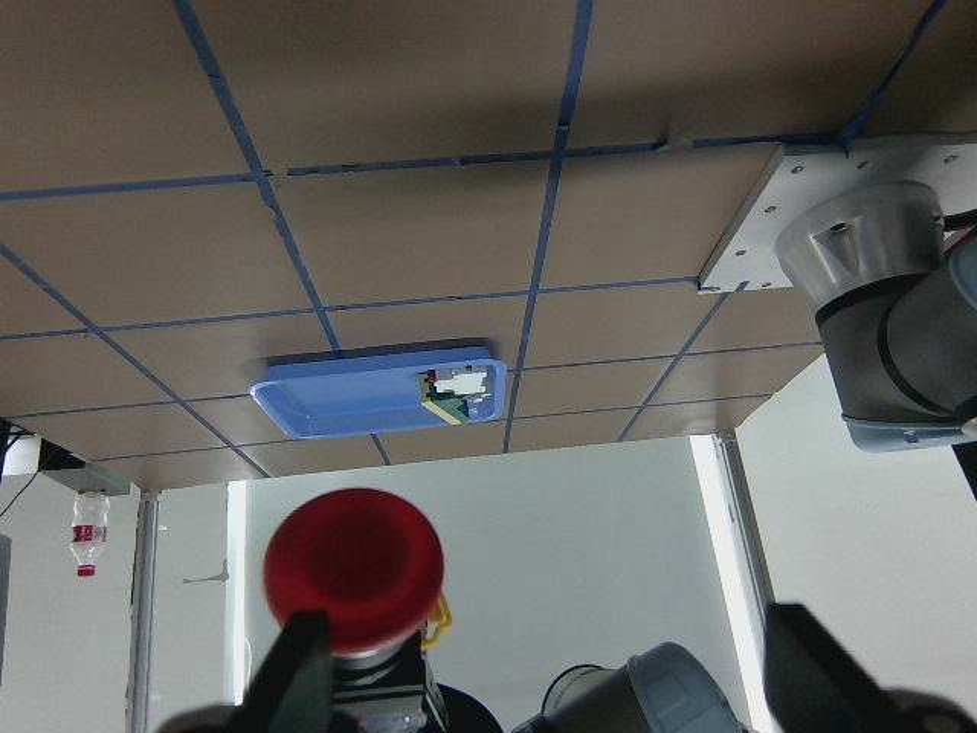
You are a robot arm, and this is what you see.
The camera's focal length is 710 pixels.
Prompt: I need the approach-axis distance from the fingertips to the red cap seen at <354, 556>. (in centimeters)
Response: 0.6

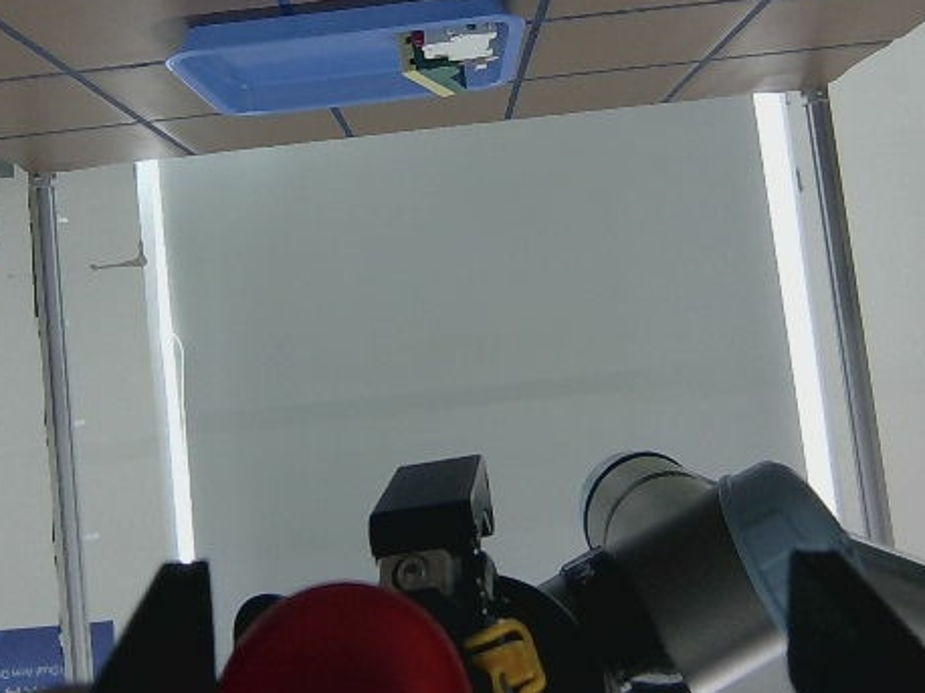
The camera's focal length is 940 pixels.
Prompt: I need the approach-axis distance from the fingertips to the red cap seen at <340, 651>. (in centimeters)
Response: 0.6

